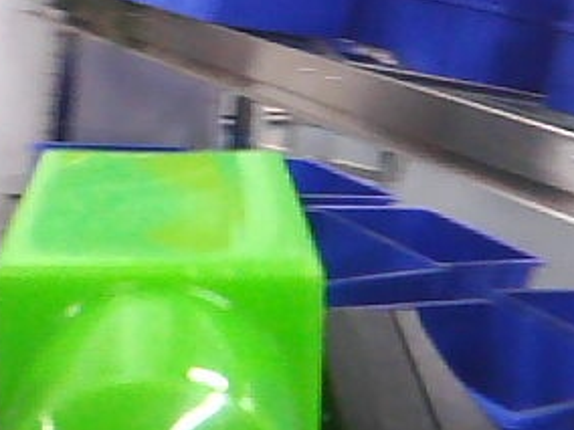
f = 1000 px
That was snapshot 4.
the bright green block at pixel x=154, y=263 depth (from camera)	0.3 feet
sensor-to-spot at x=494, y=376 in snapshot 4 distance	6.5 feet
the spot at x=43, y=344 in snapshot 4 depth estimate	0.3 feet
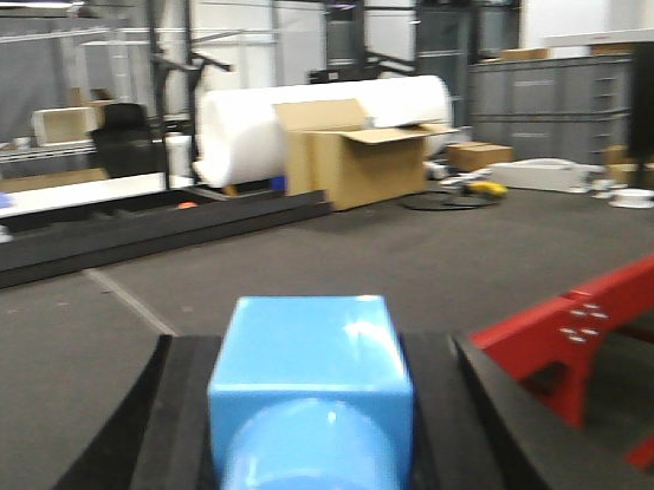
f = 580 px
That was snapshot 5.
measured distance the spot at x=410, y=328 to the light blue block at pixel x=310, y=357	3.0 feet
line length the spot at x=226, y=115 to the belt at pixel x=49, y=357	3.9 feet
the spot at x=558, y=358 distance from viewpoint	3.5 feet
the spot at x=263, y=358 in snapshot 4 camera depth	0.3 feet
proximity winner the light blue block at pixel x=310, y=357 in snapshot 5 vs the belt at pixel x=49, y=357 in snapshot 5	the light blue block
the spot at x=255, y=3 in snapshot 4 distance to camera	6.0 feet
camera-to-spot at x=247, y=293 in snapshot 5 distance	3.9 feet
